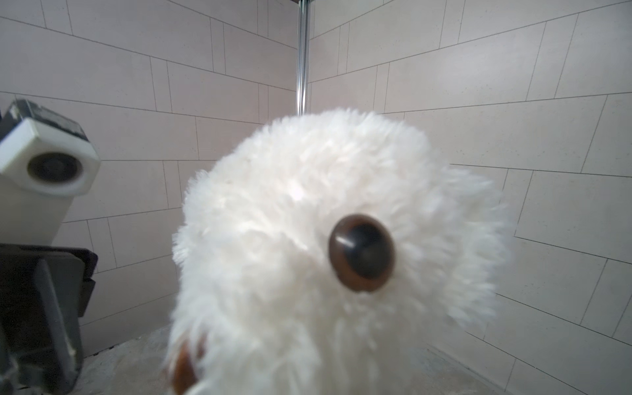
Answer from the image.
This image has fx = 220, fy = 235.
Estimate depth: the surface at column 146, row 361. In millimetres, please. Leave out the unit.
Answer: 533
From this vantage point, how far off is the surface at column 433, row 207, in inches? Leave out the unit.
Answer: 3
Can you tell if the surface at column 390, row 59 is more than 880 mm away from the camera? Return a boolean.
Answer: False
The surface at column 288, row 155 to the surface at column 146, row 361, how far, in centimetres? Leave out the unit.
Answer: 68
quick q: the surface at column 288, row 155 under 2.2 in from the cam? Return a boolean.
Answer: False
